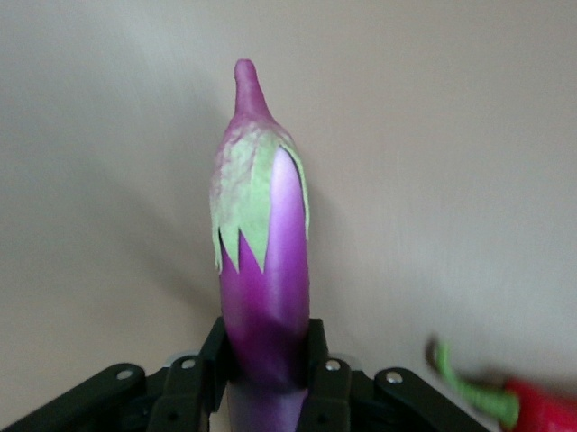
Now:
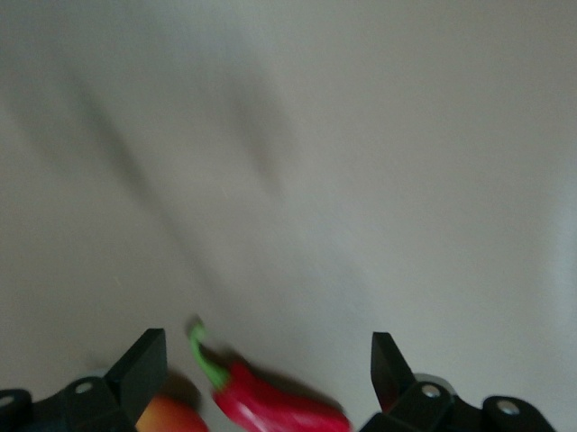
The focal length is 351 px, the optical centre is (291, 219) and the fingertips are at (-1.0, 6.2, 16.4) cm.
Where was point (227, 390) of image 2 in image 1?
[518, 420]
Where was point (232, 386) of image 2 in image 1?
[522, 414]
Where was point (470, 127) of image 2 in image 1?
out of view
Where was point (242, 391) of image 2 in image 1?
[538, 417]
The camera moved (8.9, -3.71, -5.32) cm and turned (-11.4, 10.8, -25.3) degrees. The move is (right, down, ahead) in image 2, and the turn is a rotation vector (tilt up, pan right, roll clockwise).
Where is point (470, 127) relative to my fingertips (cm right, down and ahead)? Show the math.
Match in image 1: out of view, so can't triangulate
Depth by eye: about 25.8 cm
Right of the camera: about 13.3 cm
Down from the camera: about -6.9 cm
From the fingertips = (right, down, depth) - fingertips = (13.3, -6.9, 25.8) - (-1.0, 6.2, 16.4) = (14.3, -13.1, 9.4) cm
Would the fingertips close on that exact spot? no
